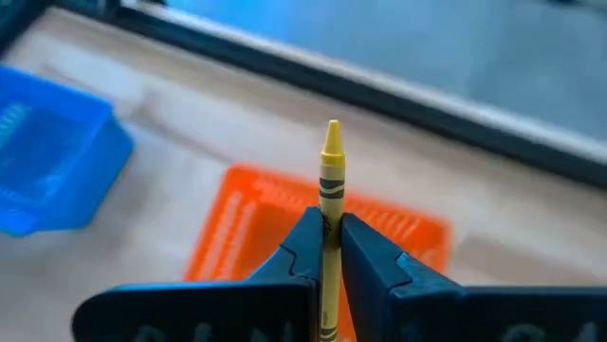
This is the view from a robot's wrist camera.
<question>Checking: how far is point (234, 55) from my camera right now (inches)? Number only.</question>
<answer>12.2</answer>
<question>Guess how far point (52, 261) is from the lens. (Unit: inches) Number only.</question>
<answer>10.3</answer>
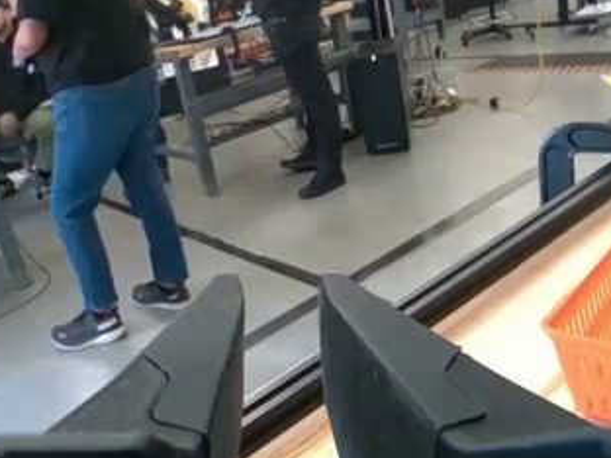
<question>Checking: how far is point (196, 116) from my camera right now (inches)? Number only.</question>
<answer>128.9</answer>
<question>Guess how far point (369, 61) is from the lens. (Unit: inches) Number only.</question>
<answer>133.2</answer>
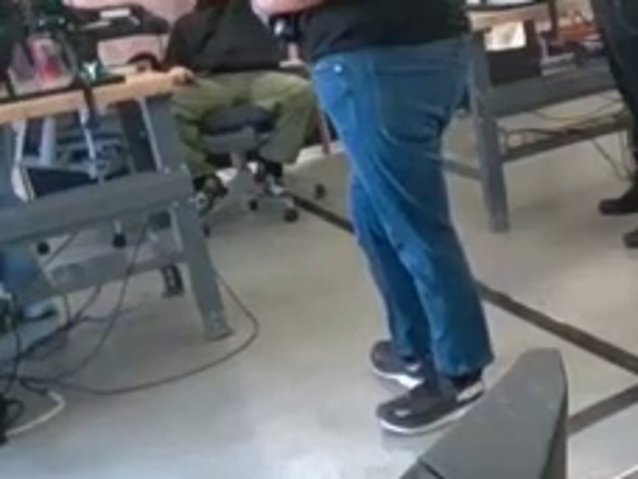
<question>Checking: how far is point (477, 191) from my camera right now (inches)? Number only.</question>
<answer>148.2</answer>
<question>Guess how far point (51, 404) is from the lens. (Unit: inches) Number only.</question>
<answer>110.6</answer>
